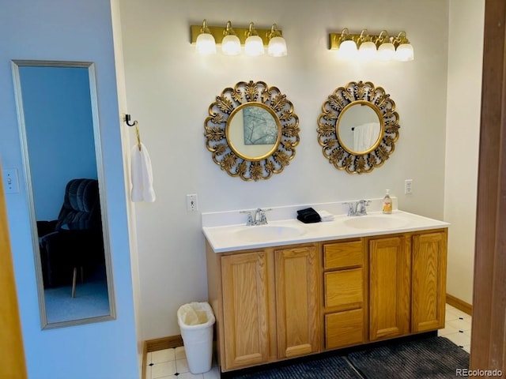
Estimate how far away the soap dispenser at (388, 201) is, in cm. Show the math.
Edge pixels: (388, 189), (387, 214)
Real size ≈ 20.4 cm
Size in pixels = sqrt((388 - 387)^2 + (214 - 189)^2) = 25 px
Focal length ≈ 340 px
Distance = focal length * real size / size in pixels = 340 * 20.4 / 25 = 277.4 cm
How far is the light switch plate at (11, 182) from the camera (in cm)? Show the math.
Edge pixels: (9, 168), (12, 193)
Real size ≈ 12.3 cm
Size in pixels = sqrt((12 - 9)^2 + (193 - 168)^2) = 25 px
Distance = focal length * real size / size in pixels = 340 * 12.3 / 25 = 167.3 cm
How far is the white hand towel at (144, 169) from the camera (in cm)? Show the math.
Edge pixels: (142, 144), (143, 201)
Real size ≈ 35.2 cm
Size in pixels = sqrt((143 - 142)^2 + (201 - 144)^2) = 57 px
Distance = focal length * real size / size in pixels = 340 * 35.2 / 57 = 210.0 cm
